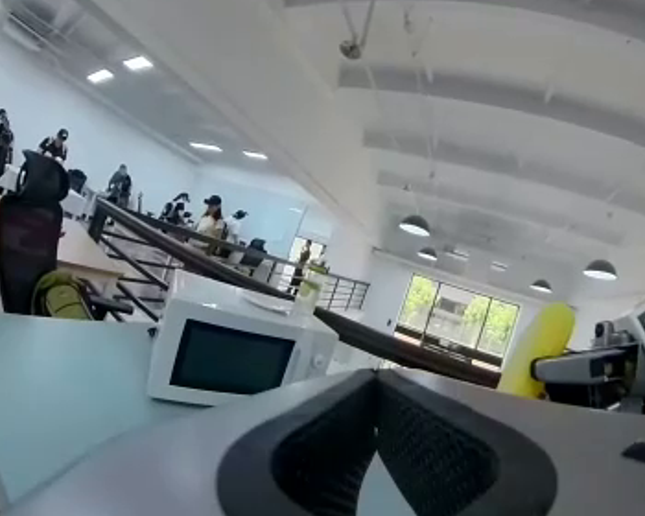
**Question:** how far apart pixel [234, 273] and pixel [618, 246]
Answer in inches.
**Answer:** Straight line: 253.6in.

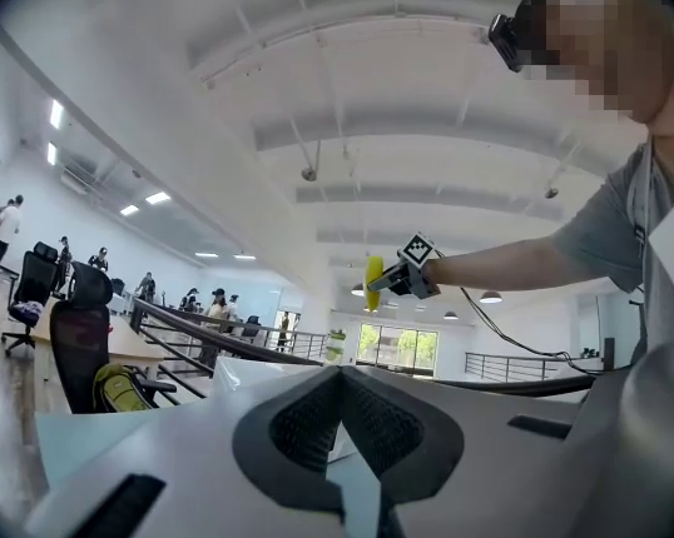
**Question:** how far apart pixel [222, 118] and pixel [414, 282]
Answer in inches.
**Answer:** Straight line: 115.7in.

